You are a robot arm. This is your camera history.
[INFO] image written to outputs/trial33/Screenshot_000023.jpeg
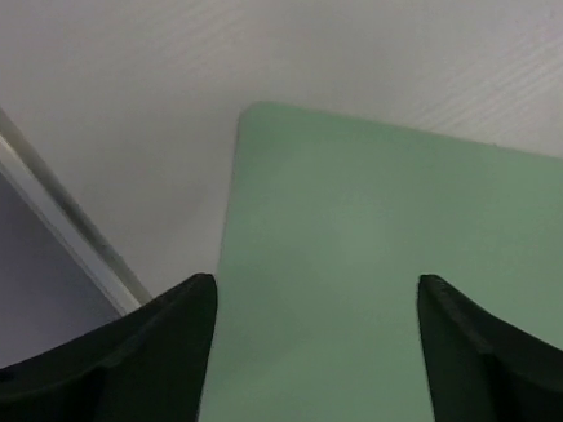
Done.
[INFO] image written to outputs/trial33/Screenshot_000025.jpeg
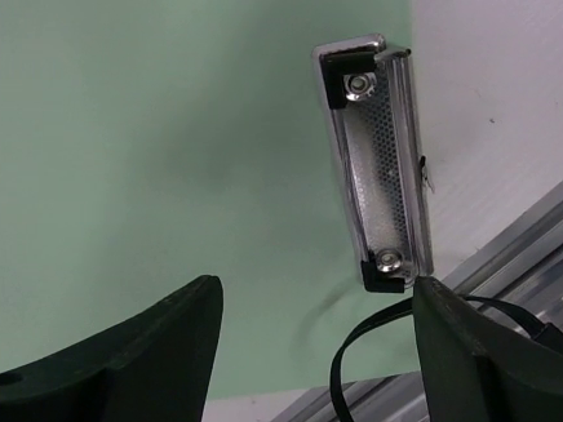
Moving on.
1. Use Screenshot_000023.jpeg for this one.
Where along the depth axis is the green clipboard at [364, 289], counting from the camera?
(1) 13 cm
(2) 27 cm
2
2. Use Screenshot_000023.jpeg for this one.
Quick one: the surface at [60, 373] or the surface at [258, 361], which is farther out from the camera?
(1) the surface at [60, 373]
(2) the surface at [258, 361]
2
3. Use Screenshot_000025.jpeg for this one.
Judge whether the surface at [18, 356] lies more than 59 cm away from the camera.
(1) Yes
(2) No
2
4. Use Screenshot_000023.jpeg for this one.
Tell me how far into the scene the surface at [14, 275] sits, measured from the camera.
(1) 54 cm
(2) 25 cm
2
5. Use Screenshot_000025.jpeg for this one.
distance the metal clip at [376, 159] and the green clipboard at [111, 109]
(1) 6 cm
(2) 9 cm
2
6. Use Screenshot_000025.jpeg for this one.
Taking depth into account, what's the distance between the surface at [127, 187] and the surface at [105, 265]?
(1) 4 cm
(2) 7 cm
1
